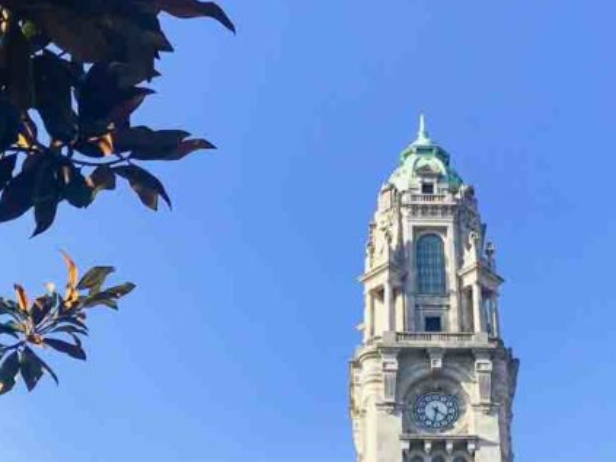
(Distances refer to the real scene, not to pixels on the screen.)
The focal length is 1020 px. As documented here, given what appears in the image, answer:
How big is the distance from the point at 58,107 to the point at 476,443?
57.9 metres

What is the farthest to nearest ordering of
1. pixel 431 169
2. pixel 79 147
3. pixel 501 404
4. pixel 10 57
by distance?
pixel 431 169, pixel 501 404, pixel 79 147, pixel 10 57

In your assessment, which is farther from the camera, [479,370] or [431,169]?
[431,169]

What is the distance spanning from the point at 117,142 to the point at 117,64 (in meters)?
0.55

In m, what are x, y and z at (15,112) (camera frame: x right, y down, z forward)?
(-1.26, -0.50, 4.67)

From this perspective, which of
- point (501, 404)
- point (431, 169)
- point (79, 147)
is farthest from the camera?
point (431, 169)

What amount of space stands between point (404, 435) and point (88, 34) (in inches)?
2297

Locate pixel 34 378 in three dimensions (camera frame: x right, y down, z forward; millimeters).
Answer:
(-2048, 1123, 7959)

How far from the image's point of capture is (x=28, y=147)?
5.47m

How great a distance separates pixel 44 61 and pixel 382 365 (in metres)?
59.3

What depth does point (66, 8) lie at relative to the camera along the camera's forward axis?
4430 mm

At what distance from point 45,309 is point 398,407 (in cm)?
5533

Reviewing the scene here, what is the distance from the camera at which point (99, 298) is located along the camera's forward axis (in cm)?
776

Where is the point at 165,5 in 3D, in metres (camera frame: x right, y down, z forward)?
(-0.62, -0.99, 4.72)

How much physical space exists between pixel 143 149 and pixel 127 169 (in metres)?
0.14

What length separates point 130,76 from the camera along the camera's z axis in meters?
4.99

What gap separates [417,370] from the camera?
6324 centimetres

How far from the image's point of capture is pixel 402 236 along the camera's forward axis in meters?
70.2

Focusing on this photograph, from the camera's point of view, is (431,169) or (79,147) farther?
(431,169)

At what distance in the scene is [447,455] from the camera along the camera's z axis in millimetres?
60277

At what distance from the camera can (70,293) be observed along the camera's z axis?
7.79 m

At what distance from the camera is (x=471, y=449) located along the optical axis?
6014 centimetres
